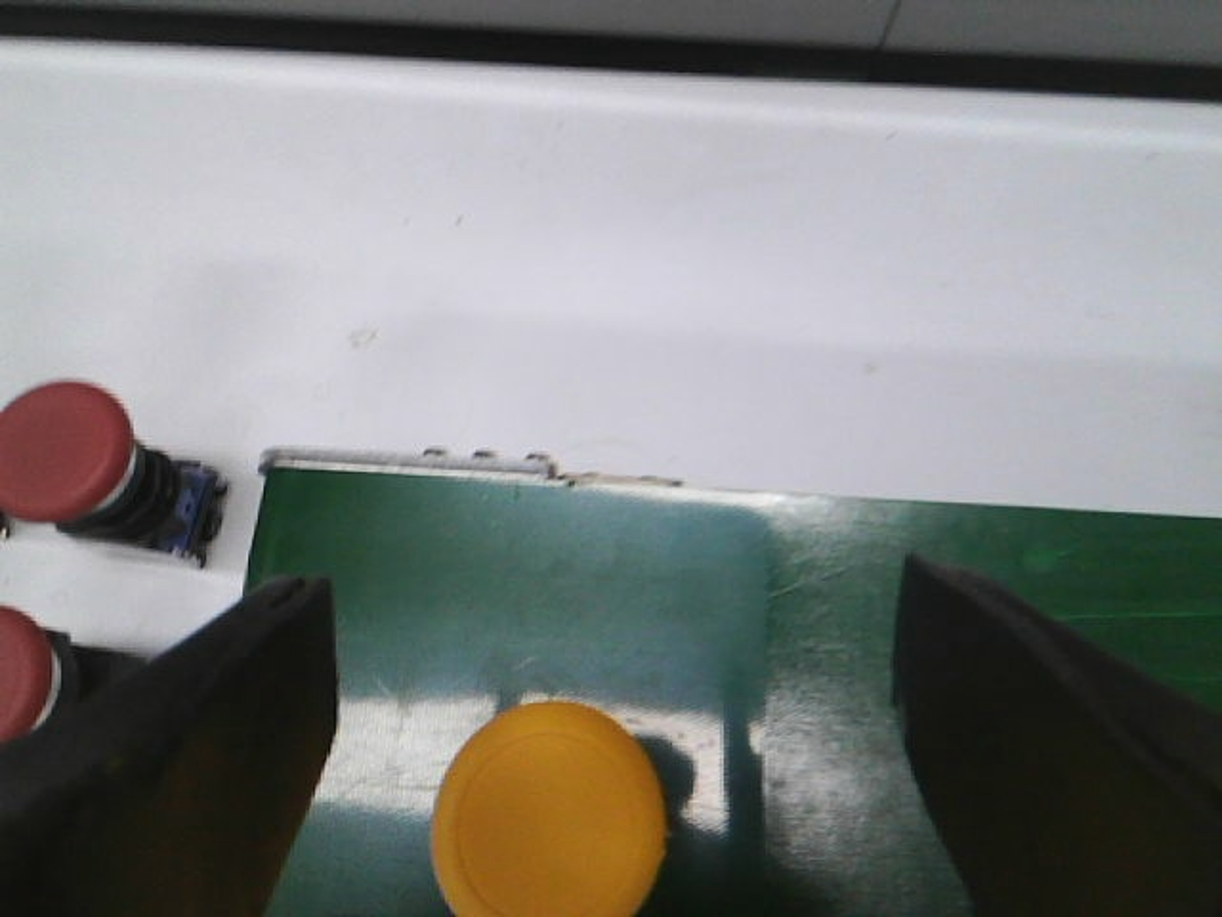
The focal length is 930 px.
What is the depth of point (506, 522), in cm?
24.0
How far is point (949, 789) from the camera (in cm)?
10.3
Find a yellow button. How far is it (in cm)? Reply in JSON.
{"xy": [592, 860], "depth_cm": 15.3}
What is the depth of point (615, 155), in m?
0.358
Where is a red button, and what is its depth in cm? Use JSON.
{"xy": [65, 434], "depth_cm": 24.2}
